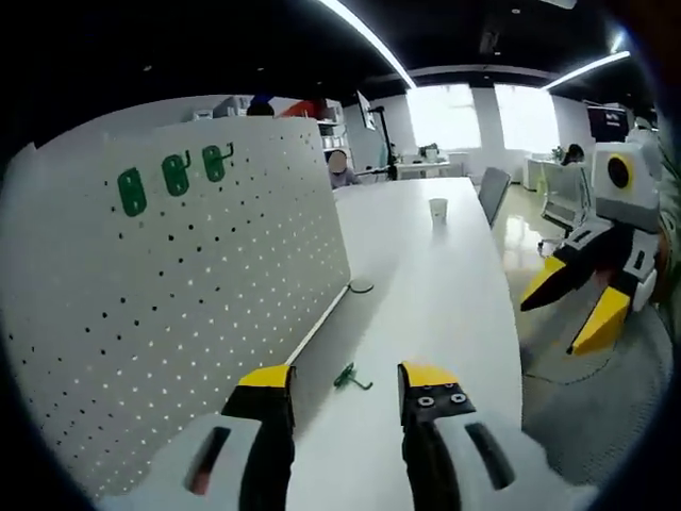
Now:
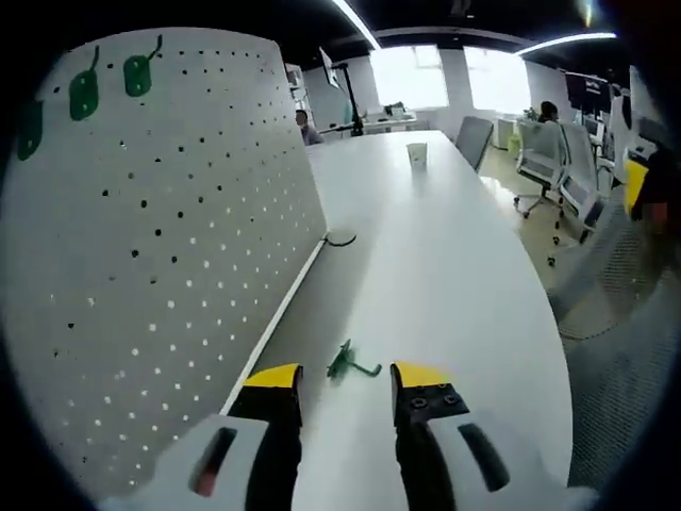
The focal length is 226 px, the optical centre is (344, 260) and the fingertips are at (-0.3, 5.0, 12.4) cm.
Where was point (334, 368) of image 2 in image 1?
[338, 383]
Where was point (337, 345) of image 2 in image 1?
[343, 366]
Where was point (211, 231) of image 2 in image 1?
[246, 272]
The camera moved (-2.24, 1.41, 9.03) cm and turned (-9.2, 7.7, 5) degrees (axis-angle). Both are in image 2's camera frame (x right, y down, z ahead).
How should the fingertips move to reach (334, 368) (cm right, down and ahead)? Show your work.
In image 1: (338, 383)
Lens distortion: too large to triangulate
Depth ≈ 20.1 cm
Right of the camera ≈ -0.9 cm
Down from the camera ≈ 10.5 cm
From the fingertips = (right, down, depth) - fingertips = (-0.9, 10.5, 20.1) - (-0.3, 5.0, 12.4) = (-0.6, 5.5, 7.7) cm
Between the fingers? no
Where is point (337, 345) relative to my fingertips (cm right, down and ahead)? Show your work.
In image 1: (343, 366)
Lens distortion: too large to triangulate
Depth ≈ 23.0 cm
Right of the camera ≈ -0.7 cm
Down from the camera ≈ 9.1 cm
From the fingertips = (right, down, depth) - fingertips = (-0.7, 9.1, 23.0) - (-0.3, 5.0, 12.4) = (-0.4, 4.1, 10.6) cm
Between the fingers? no
